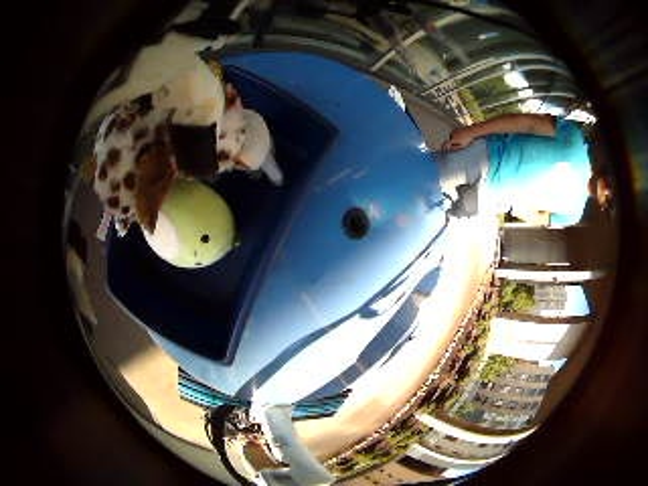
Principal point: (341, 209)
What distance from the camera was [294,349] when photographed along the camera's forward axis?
26.1 centimetres

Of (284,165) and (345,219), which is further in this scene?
(345,219)

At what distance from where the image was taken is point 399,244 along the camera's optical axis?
42.9 centimetres

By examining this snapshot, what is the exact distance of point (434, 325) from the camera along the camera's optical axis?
6.765ft

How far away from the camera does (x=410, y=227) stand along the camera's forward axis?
1.497 ft

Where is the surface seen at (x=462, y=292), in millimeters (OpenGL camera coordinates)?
(2927, -1613, -2765)

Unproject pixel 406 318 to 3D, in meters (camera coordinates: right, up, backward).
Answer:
(0.236, -0.333, -0.457)

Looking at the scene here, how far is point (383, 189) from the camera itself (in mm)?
397

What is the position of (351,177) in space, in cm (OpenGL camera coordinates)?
(2.8, 10.9, -34.3)

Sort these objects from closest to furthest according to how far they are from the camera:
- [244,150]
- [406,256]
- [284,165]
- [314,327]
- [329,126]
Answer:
[244,150]
[329,126]
[284,165]
[314,327]
[406,256]

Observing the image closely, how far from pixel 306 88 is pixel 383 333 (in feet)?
2.342

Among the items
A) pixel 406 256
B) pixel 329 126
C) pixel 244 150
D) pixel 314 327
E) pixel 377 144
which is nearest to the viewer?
pixel 244 150

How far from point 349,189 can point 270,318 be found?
0.314m

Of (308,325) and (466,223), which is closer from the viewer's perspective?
(308,325)

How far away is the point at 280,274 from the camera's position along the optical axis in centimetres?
25.9

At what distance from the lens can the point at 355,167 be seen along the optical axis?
0.351m

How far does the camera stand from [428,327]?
1953 mm

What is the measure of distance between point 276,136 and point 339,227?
0.220 metres

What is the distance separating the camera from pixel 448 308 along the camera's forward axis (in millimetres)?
2350

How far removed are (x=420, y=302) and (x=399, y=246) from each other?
281 mm

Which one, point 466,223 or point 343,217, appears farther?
point 466,223

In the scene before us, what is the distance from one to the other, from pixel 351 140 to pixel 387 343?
62.0cm

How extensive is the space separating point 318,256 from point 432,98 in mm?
3487
